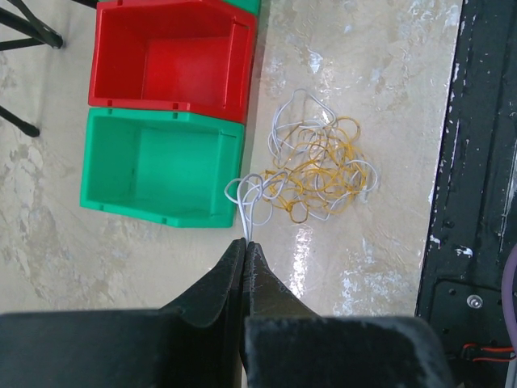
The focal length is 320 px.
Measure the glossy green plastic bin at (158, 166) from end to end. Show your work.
Physical size ≈ 18.3 cm
Edge pixels: (84, 159), (237, 175)
Apparent size = √((237 − 84)² + (175 − 159)²) = 154 px
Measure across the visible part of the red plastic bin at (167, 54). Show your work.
Physical size ≈ 18.1 cm
Edge pixels: (96, 46), (251, 64)
Apparent size = √((251 − 96)² + (64 − 46)²) = 156 px
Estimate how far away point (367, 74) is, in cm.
33.9
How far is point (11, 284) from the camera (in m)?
0.538
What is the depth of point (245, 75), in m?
0.355
